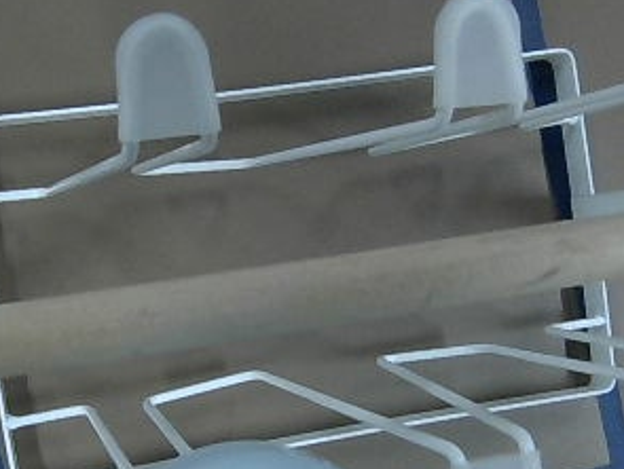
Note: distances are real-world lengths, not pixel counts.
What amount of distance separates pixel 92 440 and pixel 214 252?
81 millimetres

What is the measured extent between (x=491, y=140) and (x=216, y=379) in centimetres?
14.0

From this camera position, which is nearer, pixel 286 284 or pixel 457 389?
pixel 286 284

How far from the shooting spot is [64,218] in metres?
0.344

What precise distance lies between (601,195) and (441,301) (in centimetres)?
21.4

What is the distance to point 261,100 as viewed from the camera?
364 mm

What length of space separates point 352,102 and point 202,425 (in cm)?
13.2

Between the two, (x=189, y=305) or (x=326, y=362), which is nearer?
(x=189, y=305)

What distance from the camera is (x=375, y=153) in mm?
374

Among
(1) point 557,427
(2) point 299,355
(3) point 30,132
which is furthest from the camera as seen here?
(1) point 557,427

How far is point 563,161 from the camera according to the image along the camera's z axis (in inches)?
15.58

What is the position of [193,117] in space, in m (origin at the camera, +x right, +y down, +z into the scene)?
(-0.024, -0.024, 0.201)

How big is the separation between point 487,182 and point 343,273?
207 millimetres

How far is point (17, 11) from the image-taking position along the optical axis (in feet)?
1.128

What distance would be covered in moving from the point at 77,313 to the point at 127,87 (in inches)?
1.93

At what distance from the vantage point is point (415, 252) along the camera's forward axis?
19.5 cm

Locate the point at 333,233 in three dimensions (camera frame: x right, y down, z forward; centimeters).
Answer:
(0.8, 0.0, 37.0)

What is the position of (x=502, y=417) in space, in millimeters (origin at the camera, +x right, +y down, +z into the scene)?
(73, 71, 384)

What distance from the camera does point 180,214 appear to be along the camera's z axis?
1.166ft

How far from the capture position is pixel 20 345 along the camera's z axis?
0.172 m

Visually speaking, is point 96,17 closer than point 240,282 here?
No

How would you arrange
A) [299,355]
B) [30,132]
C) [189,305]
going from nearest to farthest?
[189,305] → [30,132] → [299,355]

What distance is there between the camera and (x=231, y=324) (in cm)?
18.4
